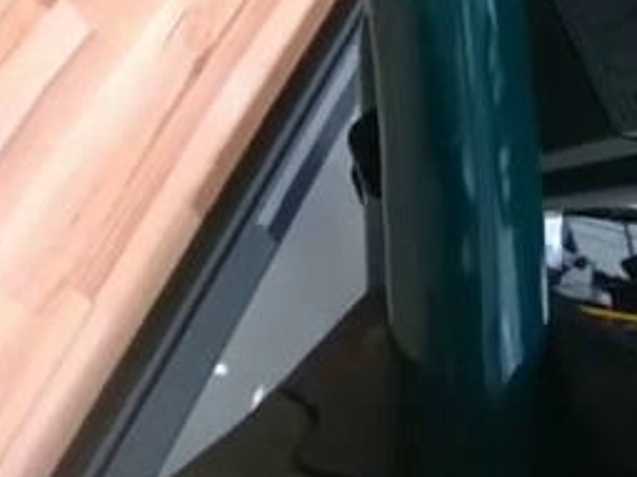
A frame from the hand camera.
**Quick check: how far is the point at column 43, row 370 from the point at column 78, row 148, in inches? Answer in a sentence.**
The direct distance between the point at column 43, row 370 and the point at column 78, row 148 works out to 4.4 inches.

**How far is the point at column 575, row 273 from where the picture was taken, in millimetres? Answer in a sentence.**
Relative to the camera, the point at column 575, row 273 sits at a depth of 3007 millimetres.

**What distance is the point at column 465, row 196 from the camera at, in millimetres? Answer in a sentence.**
In camera coordinates, the point at column 465, row 196 has a depth of 84 millimetres.

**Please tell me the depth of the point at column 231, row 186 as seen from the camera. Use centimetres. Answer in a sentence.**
From the viewpoint of this photo, the point at column 231, row 186 is 49.8 centimetres away.

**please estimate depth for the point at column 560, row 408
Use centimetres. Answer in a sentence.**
In camera coordinates, the point at column 560, row 408 has a depth of 7.8 centimetres.

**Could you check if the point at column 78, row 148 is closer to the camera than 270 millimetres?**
Nope.

